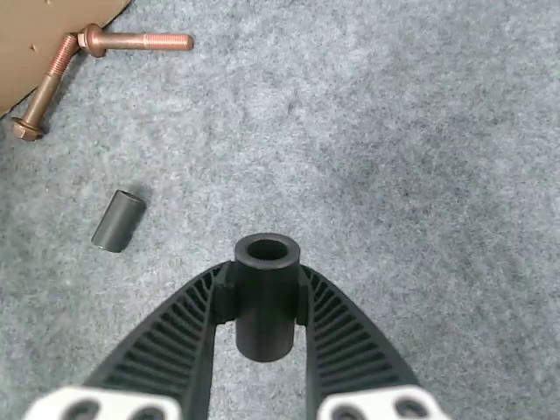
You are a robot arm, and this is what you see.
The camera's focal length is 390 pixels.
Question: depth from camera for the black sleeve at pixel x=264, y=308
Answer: Approximately 11.9 centimetres

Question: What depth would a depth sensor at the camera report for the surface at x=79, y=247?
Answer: Approximately 25.2 centimetres

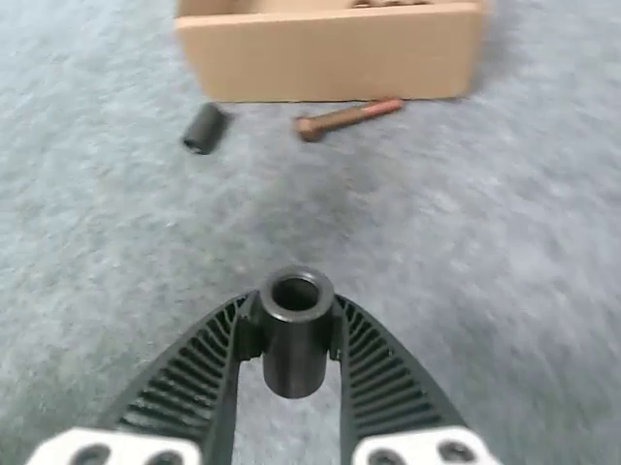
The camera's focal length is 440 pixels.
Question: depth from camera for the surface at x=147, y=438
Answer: Approximately 7.4 centimetres

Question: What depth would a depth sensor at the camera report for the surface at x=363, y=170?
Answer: Approximately 28.0 centimetres

